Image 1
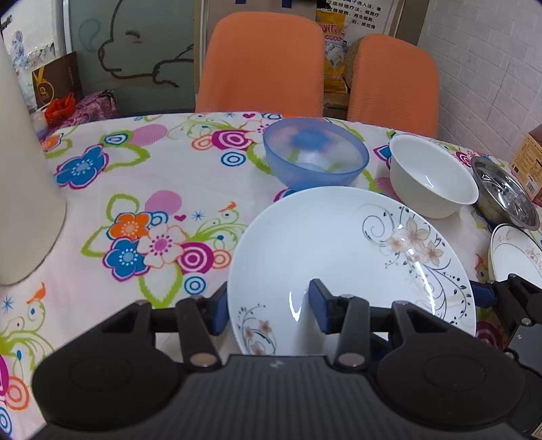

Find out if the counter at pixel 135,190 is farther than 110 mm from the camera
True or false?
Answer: true
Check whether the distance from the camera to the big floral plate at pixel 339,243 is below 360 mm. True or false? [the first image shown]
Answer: true
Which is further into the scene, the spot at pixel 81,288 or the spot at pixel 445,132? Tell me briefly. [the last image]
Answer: The spot at pixel 445,132.
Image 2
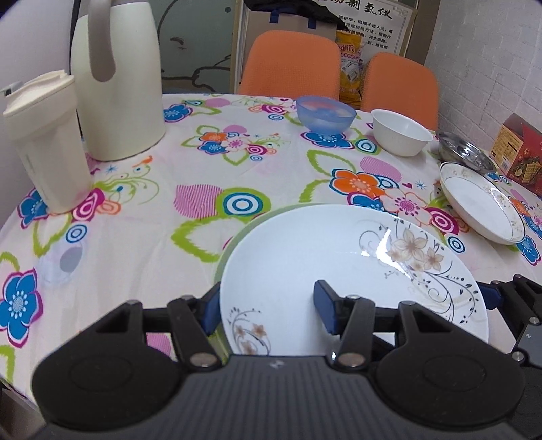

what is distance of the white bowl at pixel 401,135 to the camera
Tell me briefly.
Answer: Roughly 330 mm from the viewpoint.
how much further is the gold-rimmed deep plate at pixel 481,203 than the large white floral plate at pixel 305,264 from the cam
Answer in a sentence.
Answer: That's about 145 mm.
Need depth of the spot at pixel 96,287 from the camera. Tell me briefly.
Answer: Maybe 158 mm.
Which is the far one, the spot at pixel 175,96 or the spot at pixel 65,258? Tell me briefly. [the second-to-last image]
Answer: Farther: the spot at pixel 175,96
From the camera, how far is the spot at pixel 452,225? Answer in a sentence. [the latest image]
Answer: It's about 267 mm away.
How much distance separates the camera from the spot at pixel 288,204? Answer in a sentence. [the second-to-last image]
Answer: It's roughly 184 mm from the lens.
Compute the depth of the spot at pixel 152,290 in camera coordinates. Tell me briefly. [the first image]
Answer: Approximately 157 mm.
